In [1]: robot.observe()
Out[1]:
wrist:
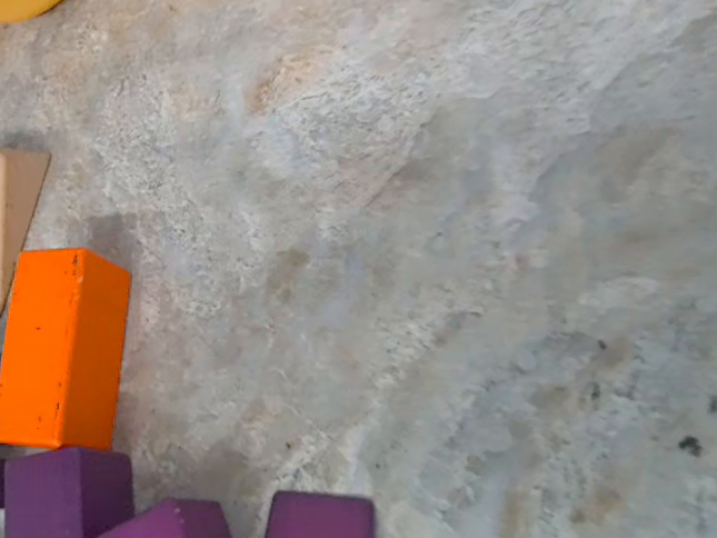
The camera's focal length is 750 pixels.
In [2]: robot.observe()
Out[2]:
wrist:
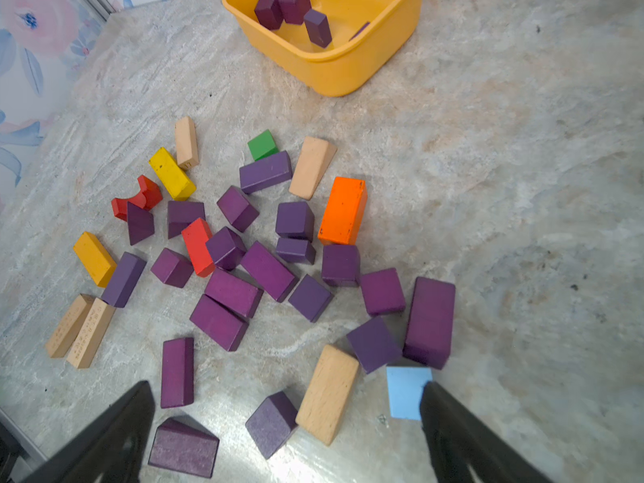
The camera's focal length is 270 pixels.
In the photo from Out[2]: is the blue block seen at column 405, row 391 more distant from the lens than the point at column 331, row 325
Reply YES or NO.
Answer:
NO
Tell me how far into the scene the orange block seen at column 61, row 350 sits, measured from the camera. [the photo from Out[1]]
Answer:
238 millimetres
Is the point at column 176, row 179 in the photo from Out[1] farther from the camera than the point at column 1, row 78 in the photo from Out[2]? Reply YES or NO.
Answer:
NO
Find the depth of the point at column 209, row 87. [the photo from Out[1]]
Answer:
284 millimetres
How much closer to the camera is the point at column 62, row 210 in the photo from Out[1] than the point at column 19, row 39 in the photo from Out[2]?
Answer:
225 millimetres
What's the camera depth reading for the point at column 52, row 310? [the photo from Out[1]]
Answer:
242 millimetres
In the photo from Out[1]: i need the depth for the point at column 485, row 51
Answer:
255 millimetres
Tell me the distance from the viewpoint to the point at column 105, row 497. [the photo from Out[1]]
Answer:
235 millimetres
